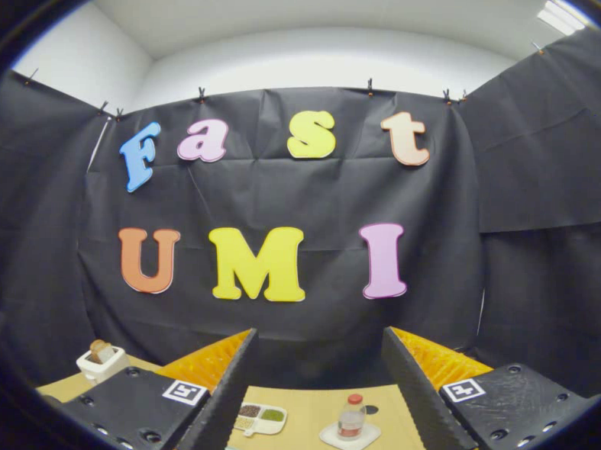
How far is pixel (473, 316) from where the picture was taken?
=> Approximately 0.706 m.
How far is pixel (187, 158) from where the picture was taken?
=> Approximately 0.872 m.
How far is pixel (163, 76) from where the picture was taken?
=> Approximately 1.001 m.
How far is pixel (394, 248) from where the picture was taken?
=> Approximately 0.786 m.
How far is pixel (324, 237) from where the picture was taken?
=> Approximately 0.814 m.
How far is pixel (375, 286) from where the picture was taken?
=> Approximately 0.777 m.
